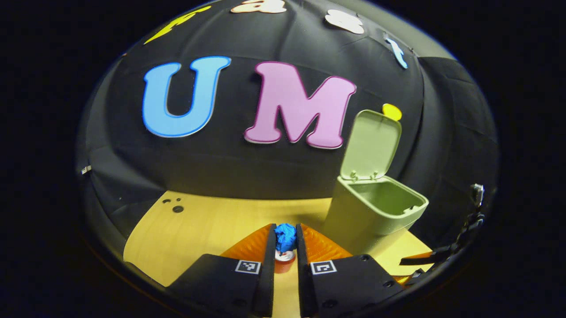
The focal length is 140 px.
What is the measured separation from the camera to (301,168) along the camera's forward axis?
0.522m

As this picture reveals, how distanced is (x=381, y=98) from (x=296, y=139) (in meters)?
0.434

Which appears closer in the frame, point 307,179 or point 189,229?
point 189,229

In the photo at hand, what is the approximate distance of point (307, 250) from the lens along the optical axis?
0.268ft

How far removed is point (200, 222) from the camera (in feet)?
1.373

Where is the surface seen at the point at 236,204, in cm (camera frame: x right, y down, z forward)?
(-20.9, 20.5, 57.1)

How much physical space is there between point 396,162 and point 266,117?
0.712 m

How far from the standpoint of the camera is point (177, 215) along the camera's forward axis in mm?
414

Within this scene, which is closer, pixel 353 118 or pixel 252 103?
pixel 252 103

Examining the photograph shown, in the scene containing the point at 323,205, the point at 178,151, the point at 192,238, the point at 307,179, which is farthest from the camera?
the point at 323,205

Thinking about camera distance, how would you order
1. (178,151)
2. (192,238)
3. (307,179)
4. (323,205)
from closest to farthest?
(192,238), (178,151), (307,179), (323,205)

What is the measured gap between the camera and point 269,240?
95 millimetres

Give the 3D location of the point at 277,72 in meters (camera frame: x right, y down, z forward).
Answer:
(-0.021, -0.316, 0.350)

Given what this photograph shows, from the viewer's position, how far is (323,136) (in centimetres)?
46.9

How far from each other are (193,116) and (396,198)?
70.2cm

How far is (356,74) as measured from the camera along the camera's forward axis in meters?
0.376

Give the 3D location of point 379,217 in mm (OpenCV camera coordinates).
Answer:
(147, 95, 166)

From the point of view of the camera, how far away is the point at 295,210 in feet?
1.906

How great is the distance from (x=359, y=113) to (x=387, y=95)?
0.388m

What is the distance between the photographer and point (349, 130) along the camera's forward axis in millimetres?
473

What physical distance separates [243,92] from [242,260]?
0.446 metres

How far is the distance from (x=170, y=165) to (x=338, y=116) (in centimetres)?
66.7

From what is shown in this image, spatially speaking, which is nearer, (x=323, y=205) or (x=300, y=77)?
(x=300, y=77)
